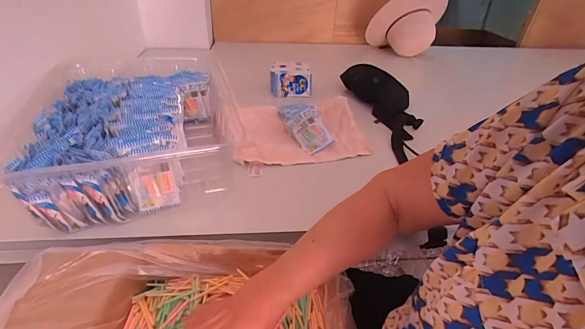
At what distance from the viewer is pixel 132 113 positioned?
0.61 meters

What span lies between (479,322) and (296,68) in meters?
0.81

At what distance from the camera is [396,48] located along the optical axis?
1.32 meters

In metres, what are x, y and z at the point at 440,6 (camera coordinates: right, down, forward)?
(0.569, -0.607, 1.240)

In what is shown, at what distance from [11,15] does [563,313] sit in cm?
108.9

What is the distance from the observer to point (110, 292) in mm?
388

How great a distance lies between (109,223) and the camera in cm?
49.6

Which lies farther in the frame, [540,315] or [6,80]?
[6,80]

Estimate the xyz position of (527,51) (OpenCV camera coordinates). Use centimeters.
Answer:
(109.8, -52.6, 150.5)

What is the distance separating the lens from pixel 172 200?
0.54 m

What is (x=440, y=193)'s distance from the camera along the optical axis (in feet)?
1.05

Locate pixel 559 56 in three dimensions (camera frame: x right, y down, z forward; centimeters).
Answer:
(128.8, -51.9, 155.5)

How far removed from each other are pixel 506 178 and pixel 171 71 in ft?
2.58

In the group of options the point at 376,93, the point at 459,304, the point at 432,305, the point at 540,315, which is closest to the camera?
the point at 540,315

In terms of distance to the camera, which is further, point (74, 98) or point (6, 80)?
point (6, 80)

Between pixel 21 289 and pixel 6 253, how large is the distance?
17.9cm

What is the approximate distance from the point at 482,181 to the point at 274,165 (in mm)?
418

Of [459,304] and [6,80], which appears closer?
[459,304]

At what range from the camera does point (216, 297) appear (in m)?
0.45

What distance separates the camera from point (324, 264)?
1.208 feet

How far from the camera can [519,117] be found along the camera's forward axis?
0.26m

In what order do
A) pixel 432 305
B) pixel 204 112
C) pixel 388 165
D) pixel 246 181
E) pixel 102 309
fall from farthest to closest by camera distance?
pixel 204 112, pixel 388 165, pixel 246 181, pixel 102 309, pixel 432 305

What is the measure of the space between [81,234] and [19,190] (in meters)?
0.10
